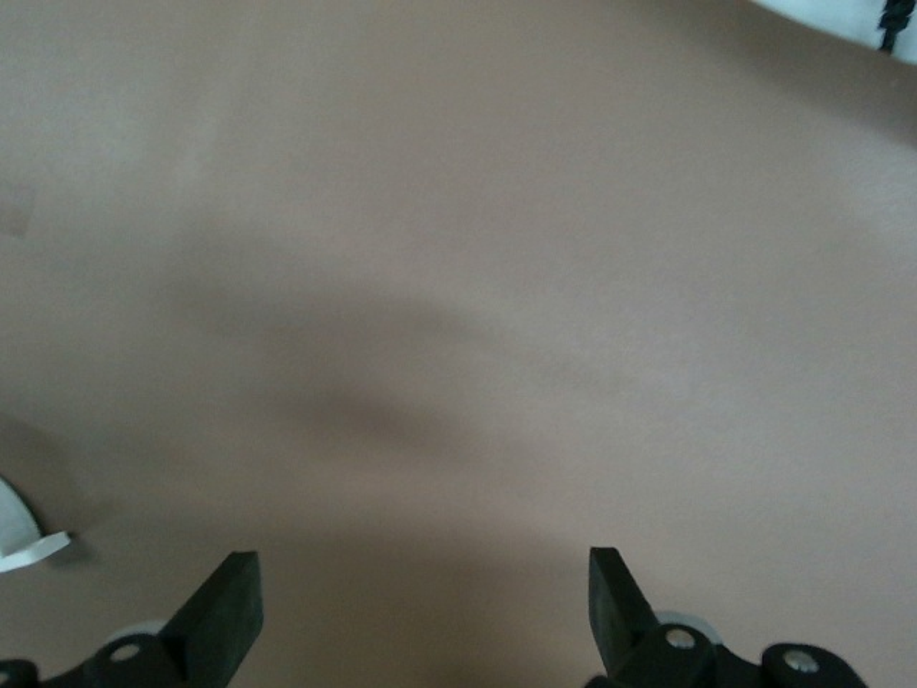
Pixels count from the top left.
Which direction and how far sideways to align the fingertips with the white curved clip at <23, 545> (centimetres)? 23.7 centimetres to the left.
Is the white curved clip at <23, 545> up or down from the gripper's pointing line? Down.
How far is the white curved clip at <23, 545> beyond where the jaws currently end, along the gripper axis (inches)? 5.5 inches.
